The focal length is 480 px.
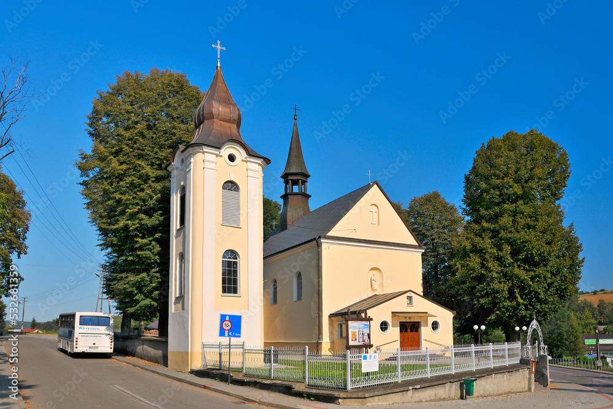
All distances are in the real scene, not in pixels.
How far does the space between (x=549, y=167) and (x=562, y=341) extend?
3219cm

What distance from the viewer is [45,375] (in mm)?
18188

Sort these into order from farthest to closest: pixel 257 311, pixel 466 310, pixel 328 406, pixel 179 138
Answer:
pixel 466 310 > pixel 179 138 > pixel 257 311 > pixel 328 406

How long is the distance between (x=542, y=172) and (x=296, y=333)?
1945cm

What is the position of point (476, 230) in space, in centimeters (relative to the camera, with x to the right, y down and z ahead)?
(1169, 181, 3291)

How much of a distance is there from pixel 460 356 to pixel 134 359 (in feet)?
62.2

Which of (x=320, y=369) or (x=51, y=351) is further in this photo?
(x=51, y=351)

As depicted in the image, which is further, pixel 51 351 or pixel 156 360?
pixel 51 351

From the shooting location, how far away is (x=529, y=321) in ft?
102

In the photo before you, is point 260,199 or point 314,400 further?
point 260,199

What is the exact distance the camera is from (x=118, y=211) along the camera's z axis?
27875mm

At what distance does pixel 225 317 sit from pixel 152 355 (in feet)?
34.4

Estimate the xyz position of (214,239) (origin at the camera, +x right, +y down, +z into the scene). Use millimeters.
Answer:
(-4409, 1670, 22891)

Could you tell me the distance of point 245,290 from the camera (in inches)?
922

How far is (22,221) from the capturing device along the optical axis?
128 ft

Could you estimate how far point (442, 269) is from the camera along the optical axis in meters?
41.2

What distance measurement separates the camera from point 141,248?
2780 cm

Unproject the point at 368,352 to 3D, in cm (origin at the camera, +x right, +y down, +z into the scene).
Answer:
(283, 679, 2200)

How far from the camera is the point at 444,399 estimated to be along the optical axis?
15742mm

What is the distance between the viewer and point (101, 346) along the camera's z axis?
27.0 m

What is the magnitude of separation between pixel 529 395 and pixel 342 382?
1125cm

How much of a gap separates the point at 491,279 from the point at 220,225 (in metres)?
18.3

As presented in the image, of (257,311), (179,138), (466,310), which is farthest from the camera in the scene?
(466,310)
